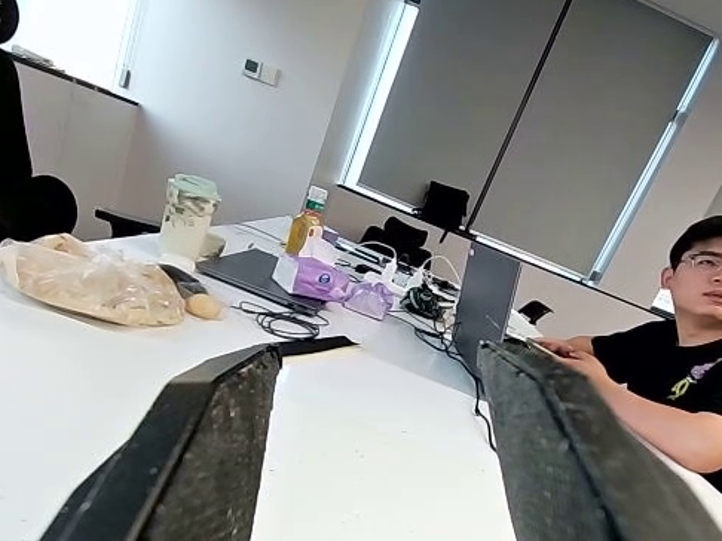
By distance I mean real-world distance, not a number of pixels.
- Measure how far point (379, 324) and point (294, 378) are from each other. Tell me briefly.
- Estimated: 39.9 centimeters.
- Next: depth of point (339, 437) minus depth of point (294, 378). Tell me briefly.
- Something like -9.6 centimeters.
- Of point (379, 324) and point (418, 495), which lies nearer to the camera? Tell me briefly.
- The nearer one is point (418, 495).
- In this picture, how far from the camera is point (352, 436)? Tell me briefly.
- About 47.2 centimeters from the camera.
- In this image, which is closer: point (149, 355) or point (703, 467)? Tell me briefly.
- Point (149, 355) sits closer.
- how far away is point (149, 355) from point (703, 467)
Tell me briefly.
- 93.9 centimeters
